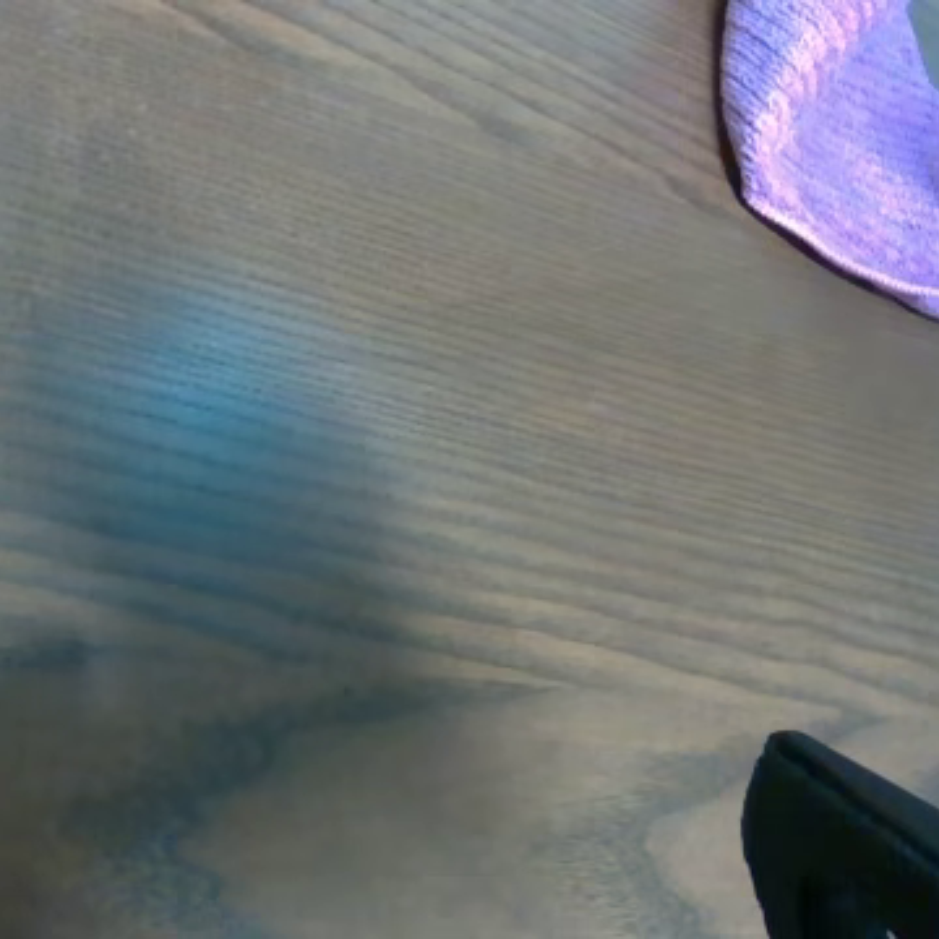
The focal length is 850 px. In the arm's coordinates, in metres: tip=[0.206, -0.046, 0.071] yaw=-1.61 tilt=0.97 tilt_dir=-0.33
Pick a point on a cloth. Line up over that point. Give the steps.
Cloth: pixel (869, 168)
Where the gripper would land: (176, 814)
Gap right in the picture ≈ 0.265 m
Gap up in the picture ≈ 0.262 m
Picture right, in the arm's axes = (cos(yaw), sin(yaw)) = (cos(-1.61), sin(-1.61)) = (-0.039, -0.999)
Picture up, in the arm's axes = (-sin(yaw), cos(yaw)) = (0.999, -0.039)
Move = gap right * picture right + gap up * picture up = 0.265 * (-0.039, -0.999) + 0.262 * (0.999, -0.039) = (0.251, -0.275) m
New position = tip + move = (0.206, -0.046) + (0.251, -0.275) = (0.457, -0.321) m
Length of the move = sqrt(0.251^2 + (-0.275)^2) = 0.372 m
Lined up before the move (within 0.02 m)? 0.372 >= 0.02, so no
